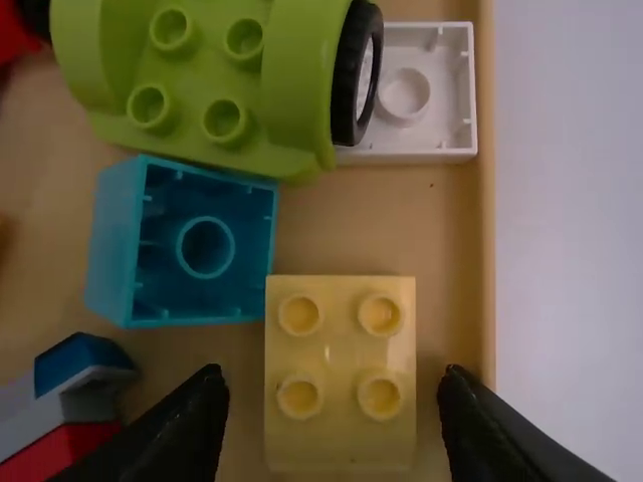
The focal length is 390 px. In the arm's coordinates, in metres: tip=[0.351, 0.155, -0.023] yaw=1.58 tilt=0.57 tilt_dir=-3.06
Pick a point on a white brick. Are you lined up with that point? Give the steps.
White brick: at (442, 90)
Going straight down, the gripper lands at: (332, 387)
Offset right in the image ≈ 0.028 m
Offset up in the image ≈ 0.071 m
Image right, in the arm's axes = (cos(yaw), sin(yaw)) = (cos(1.58), sin(1.58)) = (-0.009, 1.000)
Image up, in the arm's axes = (-sin(yaw), cos(yaw)) = (-1.000, -0.009)
Move = offset right × image right + offset up × image up = 0.028 × (-0.009, 1.000) + 0.071 × (-1.000, -0.009) = (-0.071, 0.027) m
Target = tip + move = (0.351, 0.155) + (-0.071, 0.027) = (0.280, 0.182) m
Distance to move = √((-0.071)² + 0.027²) = 0.076 m
Lined up (within 0.02 m)? 0.076 ≥ 0.02, so no
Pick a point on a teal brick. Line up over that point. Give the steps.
Teal brick: at (205, 247)
Going straight down, the gripper lands at: (332, 387)
Offset right in the image ≈ -0.028 m
Offset up in the image ≈ 0.032 m
Image right, in the arm's axes = (cos(yaw), sin(yaw)) = (cos(1.58), sin(1.58)) = (-0.009, 1.000)
Image up, in the arm's axes = (-sin(yaw), cos(yaw)) = (-1.000, -0.009)
Move = offset right × image right + offset up × image up = -0.028 × (-0.009, 1.000) + 0.032 × (-1.000, -0.009) = (-0.032, -0.028) m
Target = tip + move = (0.351, 0.155) + (-0.032, -0.028) = (0.319, 0.127) m
Distance to move = √((-0.032)² + (-0.028)²) = 0.043 m
Lined up before moving (within 0.02 m)? 0.043 ≥ 0.02, so no
